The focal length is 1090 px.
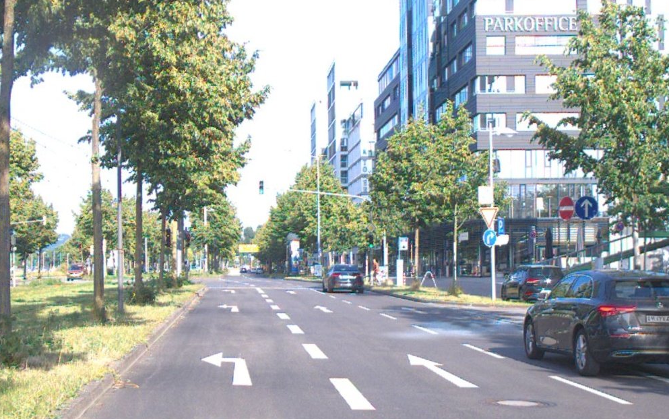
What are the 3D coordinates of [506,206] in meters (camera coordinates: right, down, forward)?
(7.00, -0.08, 45.18)

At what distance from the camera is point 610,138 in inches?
956

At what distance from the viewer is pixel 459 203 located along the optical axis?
45.6 meters

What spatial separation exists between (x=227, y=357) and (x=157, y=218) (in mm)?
28042

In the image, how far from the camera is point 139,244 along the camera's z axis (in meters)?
33.4

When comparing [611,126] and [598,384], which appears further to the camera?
[611,126]

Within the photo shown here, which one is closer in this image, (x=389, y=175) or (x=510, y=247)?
(x=510, y=247)

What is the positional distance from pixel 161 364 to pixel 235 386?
3010 mm

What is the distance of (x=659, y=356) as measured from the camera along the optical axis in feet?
47.9

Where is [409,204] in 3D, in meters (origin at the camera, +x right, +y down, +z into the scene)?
(3.70, -0.20, 54.22)

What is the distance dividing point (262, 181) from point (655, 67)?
44.3m

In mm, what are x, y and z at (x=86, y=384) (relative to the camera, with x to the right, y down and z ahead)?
(-2752, 1848, 11860)

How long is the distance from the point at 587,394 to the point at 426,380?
2.25 metres

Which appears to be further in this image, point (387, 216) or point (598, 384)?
point (387, 216)

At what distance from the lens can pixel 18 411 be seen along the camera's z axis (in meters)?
9.56

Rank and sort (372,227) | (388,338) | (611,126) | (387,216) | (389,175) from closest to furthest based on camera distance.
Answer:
(388,338)
(611,126)
(389,175)
(387,216)
(372,227)

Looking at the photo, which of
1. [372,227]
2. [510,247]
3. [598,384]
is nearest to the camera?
[598,384]

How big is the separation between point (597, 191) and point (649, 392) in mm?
11460

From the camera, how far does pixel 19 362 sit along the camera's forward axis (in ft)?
44.1

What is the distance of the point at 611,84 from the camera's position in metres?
23.9

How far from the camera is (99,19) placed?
14.1 m

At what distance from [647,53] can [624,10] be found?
4.62ft

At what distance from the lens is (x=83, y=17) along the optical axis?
1349 centimetres
